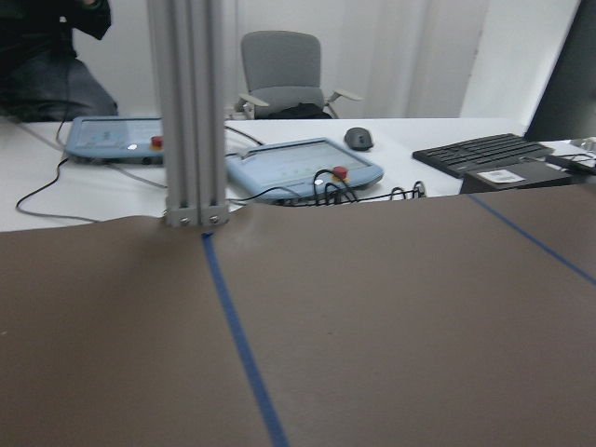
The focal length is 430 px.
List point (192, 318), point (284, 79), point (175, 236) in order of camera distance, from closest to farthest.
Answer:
1. point (192, 318)
2. point (175, 236)
3. point (284, 79)

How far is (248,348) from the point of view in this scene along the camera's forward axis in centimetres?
32.3

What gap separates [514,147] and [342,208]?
0.675m

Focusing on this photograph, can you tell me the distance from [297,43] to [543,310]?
1.722 metres

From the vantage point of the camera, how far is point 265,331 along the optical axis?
0.340 m

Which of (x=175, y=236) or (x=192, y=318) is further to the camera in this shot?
(x=175, y=236)

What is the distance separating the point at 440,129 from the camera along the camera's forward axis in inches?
43.14

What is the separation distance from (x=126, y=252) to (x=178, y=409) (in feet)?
0.592

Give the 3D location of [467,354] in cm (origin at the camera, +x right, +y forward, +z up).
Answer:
(13.5, 34.4, -10.3)

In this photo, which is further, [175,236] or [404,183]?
[404,183]

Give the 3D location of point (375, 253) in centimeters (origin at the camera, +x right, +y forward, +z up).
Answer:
(8.1, 45.0, -3.0)

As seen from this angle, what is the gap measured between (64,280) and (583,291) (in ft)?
1.616

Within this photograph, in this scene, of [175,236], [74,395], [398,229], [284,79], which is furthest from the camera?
[284,79]

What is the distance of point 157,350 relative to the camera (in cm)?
31.1

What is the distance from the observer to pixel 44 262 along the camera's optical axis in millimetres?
380

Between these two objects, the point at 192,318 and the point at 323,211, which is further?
the point at 323,211

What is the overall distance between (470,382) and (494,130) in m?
0.973

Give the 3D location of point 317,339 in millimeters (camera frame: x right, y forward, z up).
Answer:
(15, 339, -90)

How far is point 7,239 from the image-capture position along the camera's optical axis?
39.5 centimetres

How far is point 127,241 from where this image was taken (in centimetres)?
41.8

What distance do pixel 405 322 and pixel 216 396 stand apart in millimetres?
170

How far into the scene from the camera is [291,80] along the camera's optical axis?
1899 mm

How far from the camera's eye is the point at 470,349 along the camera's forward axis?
35.0cm
